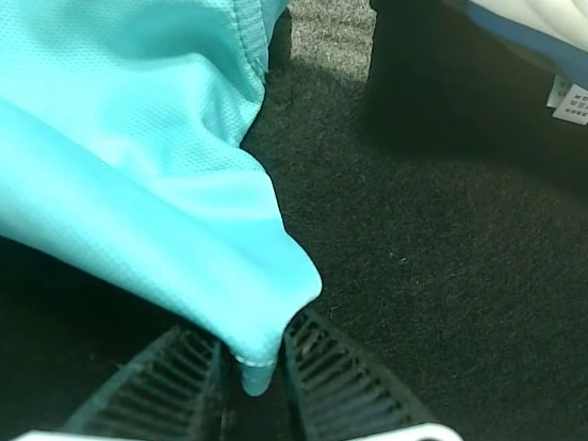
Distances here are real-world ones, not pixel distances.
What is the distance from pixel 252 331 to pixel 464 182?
128 mm

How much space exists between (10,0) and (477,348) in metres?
0.214

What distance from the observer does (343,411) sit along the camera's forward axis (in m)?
0.090

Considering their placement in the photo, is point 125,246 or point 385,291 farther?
point 385,291

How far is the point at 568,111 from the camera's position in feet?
0.698

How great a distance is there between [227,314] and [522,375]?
0.520ft

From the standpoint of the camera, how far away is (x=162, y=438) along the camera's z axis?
0.083 meters

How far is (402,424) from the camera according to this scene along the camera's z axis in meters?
0.086

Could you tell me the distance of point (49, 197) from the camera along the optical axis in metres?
0.120

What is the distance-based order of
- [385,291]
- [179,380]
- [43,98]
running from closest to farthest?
[179,380] → [43,98] → [385,291]

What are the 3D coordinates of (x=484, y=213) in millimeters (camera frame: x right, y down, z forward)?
(81, -3, 209)

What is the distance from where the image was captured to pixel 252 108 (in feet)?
0.594

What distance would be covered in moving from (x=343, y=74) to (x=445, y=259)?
8.8cm

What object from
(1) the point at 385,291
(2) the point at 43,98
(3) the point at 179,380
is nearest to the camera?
(3) the point at 179,380

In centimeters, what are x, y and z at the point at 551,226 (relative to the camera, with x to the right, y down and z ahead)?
(11.2, 0.3, 21.7)

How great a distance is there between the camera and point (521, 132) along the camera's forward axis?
212mm

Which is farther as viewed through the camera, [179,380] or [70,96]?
[70,96]

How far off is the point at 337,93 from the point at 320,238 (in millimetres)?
58

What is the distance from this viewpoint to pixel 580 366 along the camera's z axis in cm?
22.3

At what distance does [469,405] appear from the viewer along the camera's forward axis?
0.211m

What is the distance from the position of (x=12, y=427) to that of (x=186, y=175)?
0.114 meters

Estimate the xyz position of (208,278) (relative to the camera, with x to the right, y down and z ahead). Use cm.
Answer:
(-2.2, 1.5, 12.2)

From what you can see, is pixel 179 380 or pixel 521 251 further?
pixel 521 251
